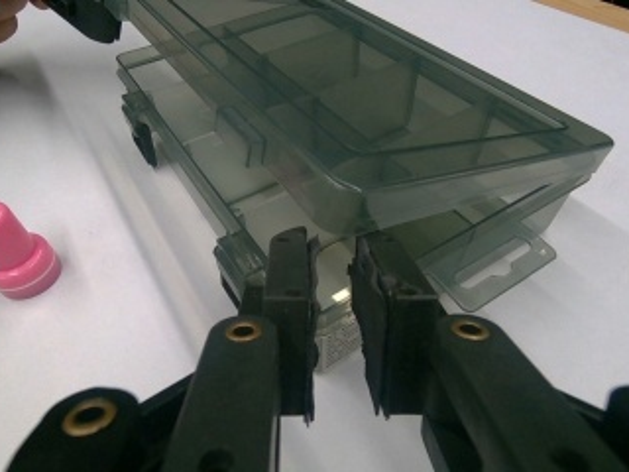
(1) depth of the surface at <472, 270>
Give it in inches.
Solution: Around 5.7 inches.
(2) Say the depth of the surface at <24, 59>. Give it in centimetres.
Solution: 31.4 centimetres or so.
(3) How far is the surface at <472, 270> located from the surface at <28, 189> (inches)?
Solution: The distance is about 8.5 inches.
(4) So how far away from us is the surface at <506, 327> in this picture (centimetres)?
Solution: Estimated at 16.3 centimetres.
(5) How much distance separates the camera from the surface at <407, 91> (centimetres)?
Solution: Maybe 21.8 centimetres.
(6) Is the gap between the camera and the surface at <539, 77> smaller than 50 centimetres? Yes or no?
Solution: Yes
